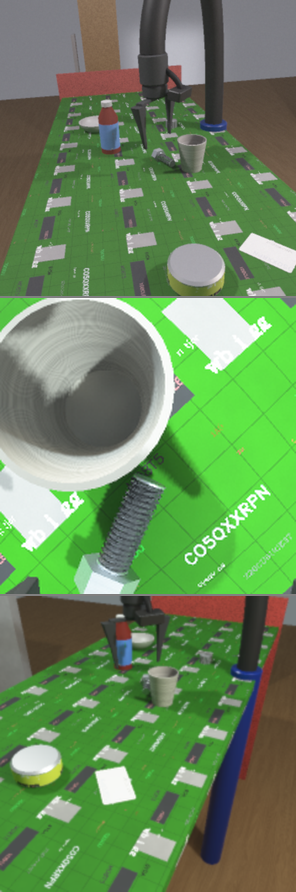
how far the spot at (285, 358) from the cup seen at (76, 391)
I need it in cm. No need to be exact. Answer in a sentence. -> The distance of the spot at (285, 358) from the cup seen at (76, 391) is about 13 centimetres.
what is distance of the spot at (23, 522) to the camera
I need it in cm. No need to be exact. Answer in a sentence. -> The spot at (23, 522) appears at a camera distance of 19 centimetres.
the depth at the bolt seen at (120, 547) (cm)? No need to be exact. Answer in a sentence. -> The z-distance from the camera to the bolt seen at (120, 547) is 17 centimetres.
